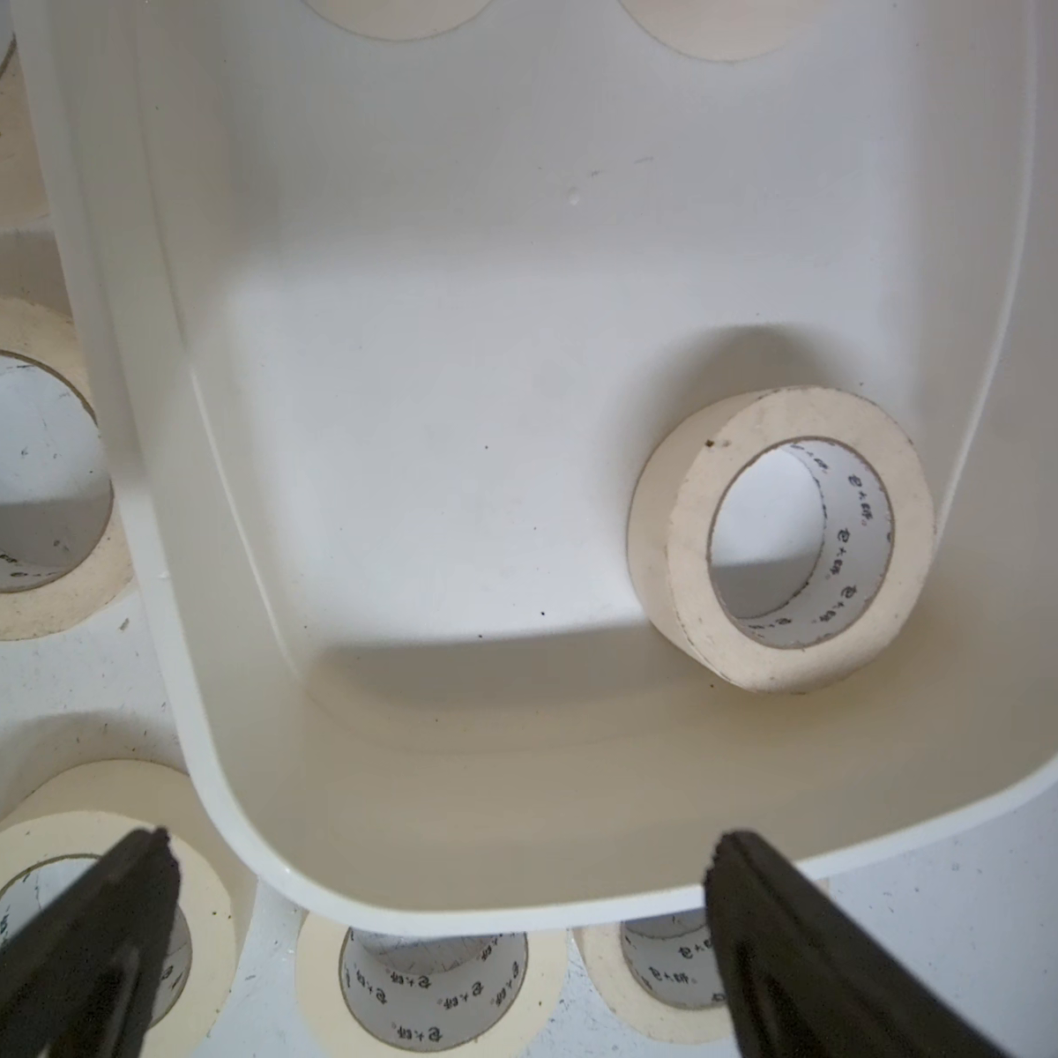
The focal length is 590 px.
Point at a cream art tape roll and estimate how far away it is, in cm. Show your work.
Pixel: (791, 648)
Edges: (628, 539), (933, 539)
Size in the image = 933 - 628 = 305 px
Actual size ≈ 12.1 cm
Depth = focal length · actual size / size in the image = 590 · 12.1 / 305 = 23.4 cm
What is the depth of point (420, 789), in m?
0.227
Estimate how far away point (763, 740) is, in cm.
23.9
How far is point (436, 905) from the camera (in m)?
0.186
